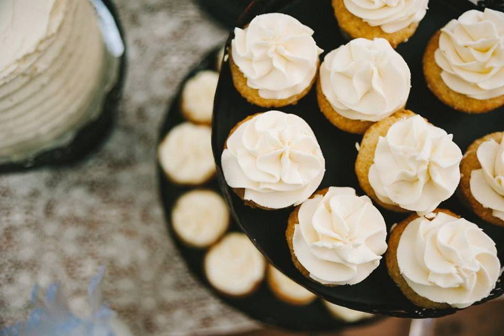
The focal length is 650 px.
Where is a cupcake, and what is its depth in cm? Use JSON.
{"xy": [442, 261], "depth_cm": 39.6}
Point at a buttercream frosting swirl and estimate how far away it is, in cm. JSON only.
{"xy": [274, 160], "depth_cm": 40.4}
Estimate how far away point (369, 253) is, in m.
0.396
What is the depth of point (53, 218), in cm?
59.1
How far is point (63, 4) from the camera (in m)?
0.415
